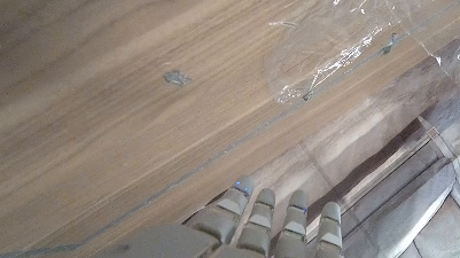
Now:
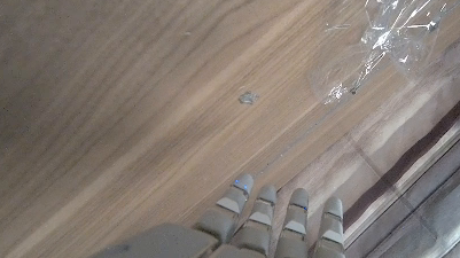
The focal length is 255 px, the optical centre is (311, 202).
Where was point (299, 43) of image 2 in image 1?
[239, 29]
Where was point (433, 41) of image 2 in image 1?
[387, 64]
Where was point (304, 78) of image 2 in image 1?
[248, 71]
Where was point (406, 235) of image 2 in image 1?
[351, 248]
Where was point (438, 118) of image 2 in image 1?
[388, 139]
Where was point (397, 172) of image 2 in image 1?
[347, 185]
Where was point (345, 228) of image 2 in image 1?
hidden
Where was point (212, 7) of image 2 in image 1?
out of view
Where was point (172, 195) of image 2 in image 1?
[78, 178]
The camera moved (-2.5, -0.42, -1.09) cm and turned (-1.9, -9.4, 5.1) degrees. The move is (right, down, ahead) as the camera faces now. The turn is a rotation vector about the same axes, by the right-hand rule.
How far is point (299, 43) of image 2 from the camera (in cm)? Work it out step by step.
In image 1: (239, 29)
Lens distortion: small, but non-square pixels can throw off triangulation
Depth by eye ≈ 21.4 cm
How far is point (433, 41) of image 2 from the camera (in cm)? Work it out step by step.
In image 1: (387, 64)
Lens distortion: small, but non-square pixels can throw off triangulation
Depth by eye ≈ 52.3 cm
